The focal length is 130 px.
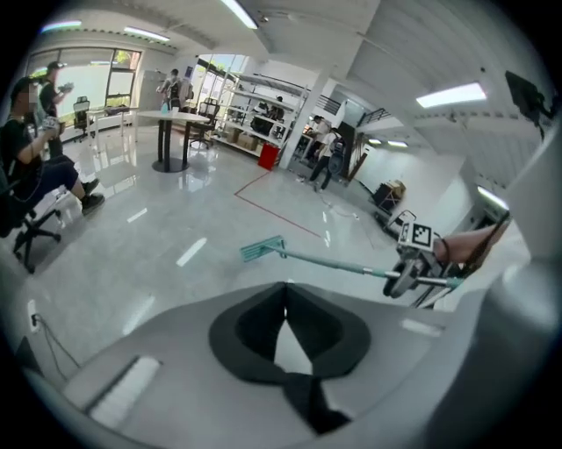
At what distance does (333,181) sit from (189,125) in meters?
3.558

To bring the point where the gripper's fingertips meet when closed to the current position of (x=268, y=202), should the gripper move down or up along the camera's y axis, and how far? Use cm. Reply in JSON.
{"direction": "up", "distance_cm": 32.6}

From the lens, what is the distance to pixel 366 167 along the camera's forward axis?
194.33 inches

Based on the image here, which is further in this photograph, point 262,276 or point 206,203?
point 206,203

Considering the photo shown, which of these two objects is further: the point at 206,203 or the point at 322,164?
the point at 322,164

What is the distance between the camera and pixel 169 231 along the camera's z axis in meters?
0.832

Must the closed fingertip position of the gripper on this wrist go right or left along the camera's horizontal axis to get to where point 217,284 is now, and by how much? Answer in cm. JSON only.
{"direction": "left", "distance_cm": 41.1}

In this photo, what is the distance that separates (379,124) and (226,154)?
15.413 ft

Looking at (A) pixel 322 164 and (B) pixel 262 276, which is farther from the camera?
(A) pixel 322 164

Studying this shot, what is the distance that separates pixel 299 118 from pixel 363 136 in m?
4.227

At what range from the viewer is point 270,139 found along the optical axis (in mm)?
2416

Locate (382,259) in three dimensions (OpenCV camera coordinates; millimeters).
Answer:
(1537, 540, 1700)

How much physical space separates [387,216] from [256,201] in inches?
137.97

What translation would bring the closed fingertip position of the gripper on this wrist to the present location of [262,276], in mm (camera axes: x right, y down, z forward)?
(-146, 327, 798)

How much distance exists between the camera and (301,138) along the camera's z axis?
2937 mm

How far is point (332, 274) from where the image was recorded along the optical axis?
1148 millimetres

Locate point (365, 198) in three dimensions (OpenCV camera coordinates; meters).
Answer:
(2.675, -0.801, 3.760)

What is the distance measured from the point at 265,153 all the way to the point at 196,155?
124.7cm

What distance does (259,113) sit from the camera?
6.984 feet

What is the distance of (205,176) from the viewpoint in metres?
1.541

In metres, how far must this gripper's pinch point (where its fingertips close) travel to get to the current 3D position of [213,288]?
0.819

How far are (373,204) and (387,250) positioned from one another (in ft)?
5.469

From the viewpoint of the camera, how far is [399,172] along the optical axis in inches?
124.36

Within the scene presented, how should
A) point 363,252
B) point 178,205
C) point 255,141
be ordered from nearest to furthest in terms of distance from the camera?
point 178,205
point 363,252
point 255,141

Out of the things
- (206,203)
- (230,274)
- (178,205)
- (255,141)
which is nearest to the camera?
(230,274)

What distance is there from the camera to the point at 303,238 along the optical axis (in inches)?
54.02

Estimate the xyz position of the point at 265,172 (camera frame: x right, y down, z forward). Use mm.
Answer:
(-292, -963, 2368)
